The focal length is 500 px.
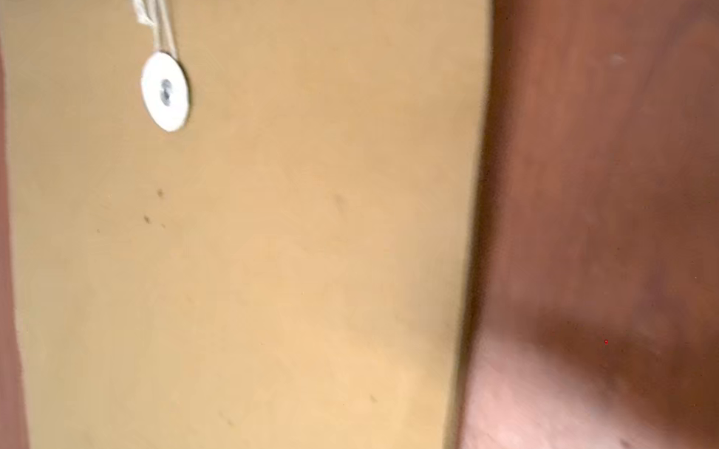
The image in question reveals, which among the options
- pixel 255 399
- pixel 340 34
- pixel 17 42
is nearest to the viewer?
pixel 340 34

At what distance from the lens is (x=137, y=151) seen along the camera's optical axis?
20.6 centimetres

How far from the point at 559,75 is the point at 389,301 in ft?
0.235

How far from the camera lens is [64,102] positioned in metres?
0.234

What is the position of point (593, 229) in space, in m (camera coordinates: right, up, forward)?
(0.055, -0.001, 0.110)

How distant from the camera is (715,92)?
0.095 metres

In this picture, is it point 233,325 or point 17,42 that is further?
point 17,42

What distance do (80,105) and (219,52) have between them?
0.282 feet

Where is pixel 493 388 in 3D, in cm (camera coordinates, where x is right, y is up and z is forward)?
(3.6, -4.1, 12.6)

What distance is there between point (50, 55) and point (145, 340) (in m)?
0.122

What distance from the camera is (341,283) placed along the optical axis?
152 mm

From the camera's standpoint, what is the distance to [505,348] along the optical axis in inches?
4.87

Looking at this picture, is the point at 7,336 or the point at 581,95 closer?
the point at 581,95

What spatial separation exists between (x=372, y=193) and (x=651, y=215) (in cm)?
7.3

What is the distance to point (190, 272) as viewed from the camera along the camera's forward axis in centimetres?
19.3

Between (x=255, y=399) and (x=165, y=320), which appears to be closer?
(x=255, y=399)

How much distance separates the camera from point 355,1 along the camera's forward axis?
143 mm

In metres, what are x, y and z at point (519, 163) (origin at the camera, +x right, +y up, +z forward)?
(0.040, 0.014, 0.119)

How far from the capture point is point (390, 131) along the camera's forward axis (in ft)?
0.456

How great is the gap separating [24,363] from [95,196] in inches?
4.51

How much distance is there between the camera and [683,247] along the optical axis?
0.099m

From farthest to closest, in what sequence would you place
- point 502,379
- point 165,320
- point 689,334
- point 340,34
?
point 165,320
point 340,34
point 502,379
point 689,334

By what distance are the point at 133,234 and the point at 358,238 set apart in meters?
0.110
